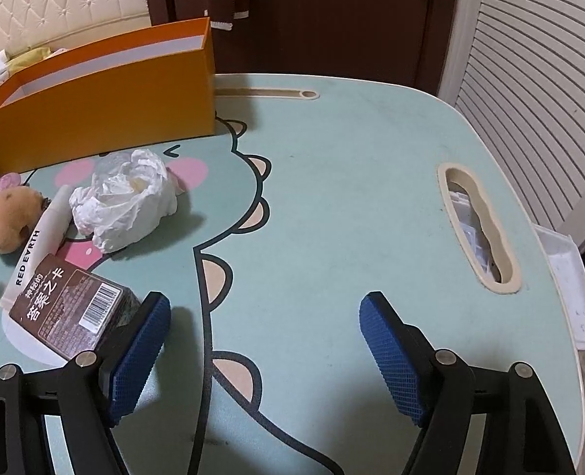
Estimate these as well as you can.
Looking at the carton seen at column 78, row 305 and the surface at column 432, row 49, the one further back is the surface at column 432, row 49.
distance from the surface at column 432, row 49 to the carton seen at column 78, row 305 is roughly 86.5 centimeters
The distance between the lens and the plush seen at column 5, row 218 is 11.2 centimeters.
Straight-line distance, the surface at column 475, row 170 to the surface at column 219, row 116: 21.0 centimeters.
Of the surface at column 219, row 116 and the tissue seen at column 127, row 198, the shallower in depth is the tissue seen at column 127, row 198.
